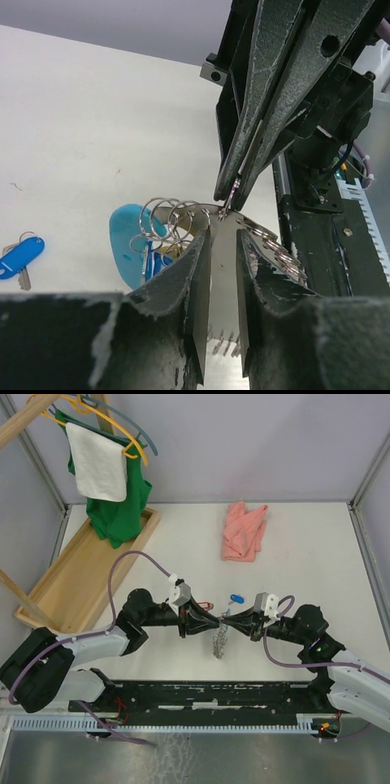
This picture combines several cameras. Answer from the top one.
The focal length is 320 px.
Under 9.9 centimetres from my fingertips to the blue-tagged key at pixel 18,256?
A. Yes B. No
B.
